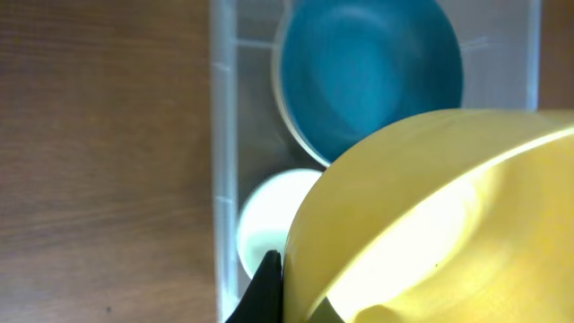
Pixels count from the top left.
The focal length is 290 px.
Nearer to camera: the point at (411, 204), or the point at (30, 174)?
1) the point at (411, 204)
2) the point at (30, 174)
1) the point at (411, 204)
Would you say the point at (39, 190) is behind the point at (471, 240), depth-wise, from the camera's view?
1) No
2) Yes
2) Yes
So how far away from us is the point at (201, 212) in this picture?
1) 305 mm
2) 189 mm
1) 305 mm
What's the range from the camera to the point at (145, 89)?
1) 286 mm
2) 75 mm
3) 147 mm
1) 286 mm
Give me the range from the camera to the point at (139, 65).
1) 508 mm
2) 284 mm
2) 284 mm
